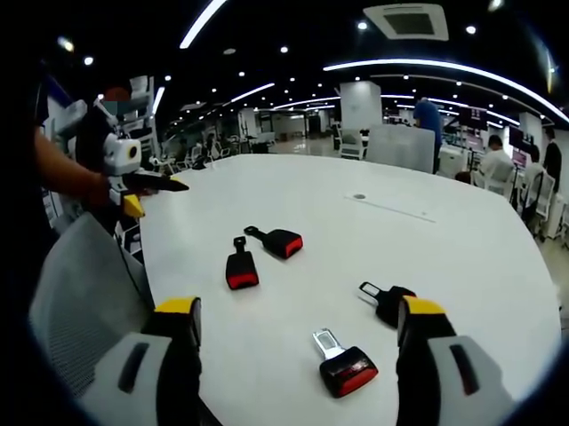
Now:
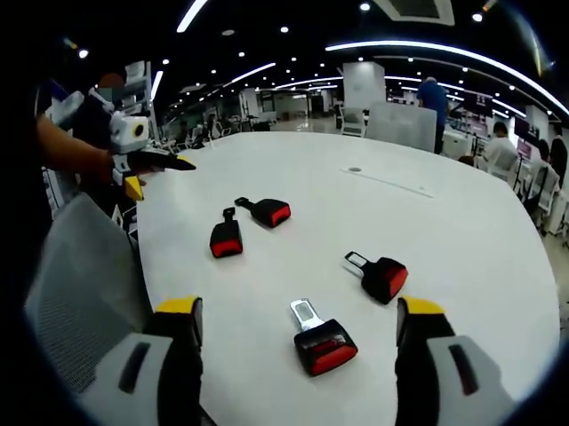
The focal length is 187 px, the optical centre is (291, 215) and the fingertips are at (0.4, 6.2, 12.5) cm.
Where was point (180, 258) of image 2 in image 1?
[192, 286]
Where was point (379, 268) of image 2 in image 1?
[392, 296]
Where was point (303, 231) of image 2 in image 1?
[315, 262]
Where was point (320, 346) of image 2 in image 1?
[345, 372]
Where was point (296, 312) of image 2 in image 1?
[319, 342]
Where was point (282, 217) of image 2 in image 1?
[295, 249]
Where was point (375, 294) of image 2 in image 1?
[389, 320]
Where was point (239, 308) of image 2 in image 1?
[261, 339]
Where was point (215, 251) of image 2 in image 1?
[231, 283]
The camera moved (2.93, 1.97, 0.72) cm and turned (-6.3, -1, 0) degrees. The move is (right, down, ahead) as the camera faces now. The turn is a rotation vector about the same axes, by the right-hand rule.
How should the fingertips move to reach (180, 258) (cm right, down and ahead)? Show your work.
Same point in image 1: (192, 286)
Lens distortion: too large to triangulate
Estimated depth ≈ 27.9 cm
Right of the camera ≈ -19.4 cm
Down from the camera ≈ 7.7 cm
Offset = (right, down, depth) - fingertips = (-19.4, 7.7, 27.9) - (0.4, 6.2, 12.5) = (-19.8, 1.5, 15.4) cm
If I closed now, would that point be between the fingertips? no
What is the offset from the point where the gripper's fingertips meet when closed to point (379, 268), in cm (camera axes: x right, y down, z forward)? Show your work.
Same point in image 1: (392, 296)
Lens distortion: too large to triangulate
Estimated depth ≈ 19.7 cm
Right of the camera ≈ 10.4 cm
Down from the camera ≈ 6.3 cm
Offset = (right, down, depth) - fingertips = (10.4, 6.3, 19.7) - (0.4, 6.2, 12.5) = (10.0, 0.1, 7.2) cm
If I closed now, would that point be between the fingertips? no
